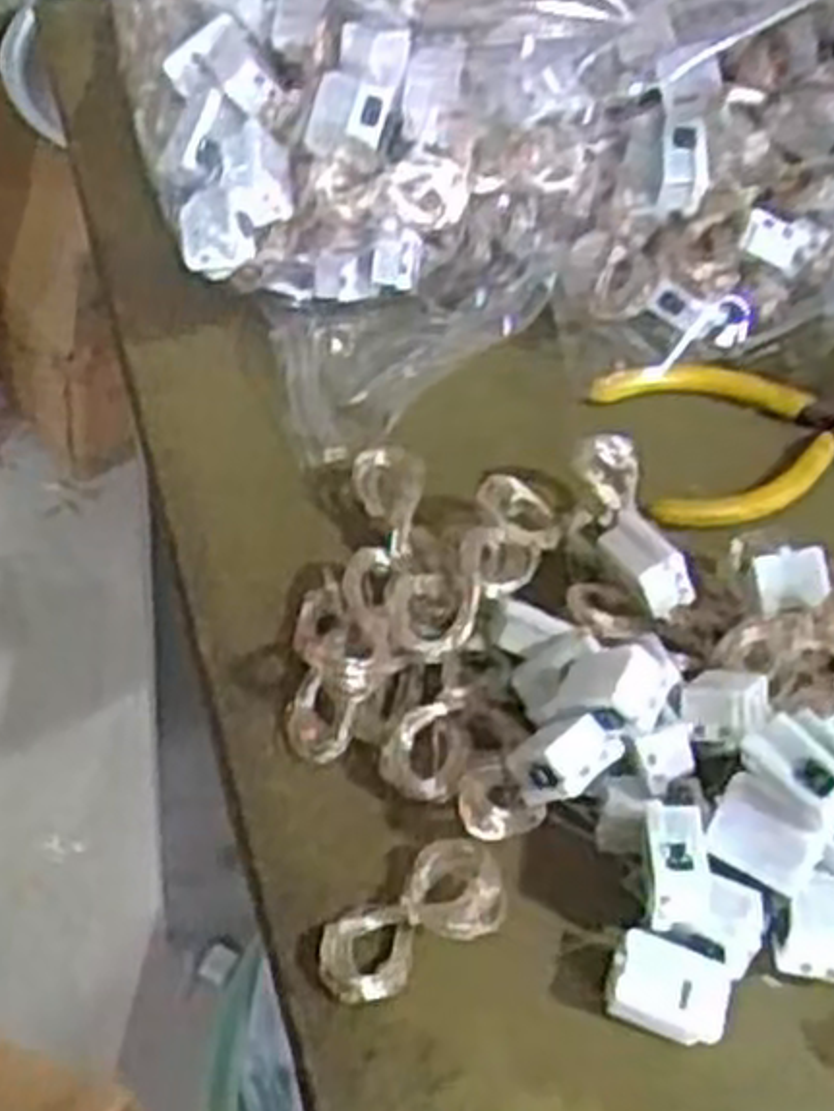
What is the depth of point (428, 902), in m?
0.350
